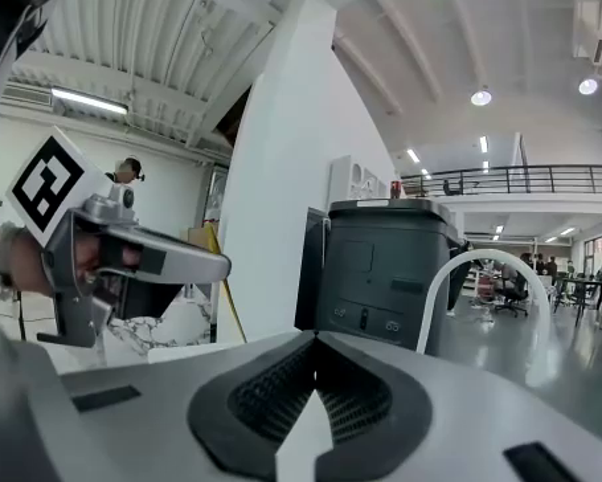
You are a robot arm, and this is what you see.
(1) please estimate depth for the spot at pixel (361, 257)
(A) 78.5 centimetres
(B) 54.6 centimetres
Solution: A
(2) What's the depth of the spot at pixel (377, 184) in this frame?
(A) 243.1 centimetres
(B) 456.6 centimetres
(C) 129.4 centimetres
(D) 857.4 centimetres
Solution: A
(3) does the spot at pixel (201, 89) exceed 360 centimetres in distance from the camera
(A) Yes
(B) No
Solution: B
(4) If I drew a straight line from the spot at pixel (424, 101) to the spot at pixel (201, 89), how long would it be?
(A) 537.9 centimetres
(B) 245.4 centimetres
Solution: A
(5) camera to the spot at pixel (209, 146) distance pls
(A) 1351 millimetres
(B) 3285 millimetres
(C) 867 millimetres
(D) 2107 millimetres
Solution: B
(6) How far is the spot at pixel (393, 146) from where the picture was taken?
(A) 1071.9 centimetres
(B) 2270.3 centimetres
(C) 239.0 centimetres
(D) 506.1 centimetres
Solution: D
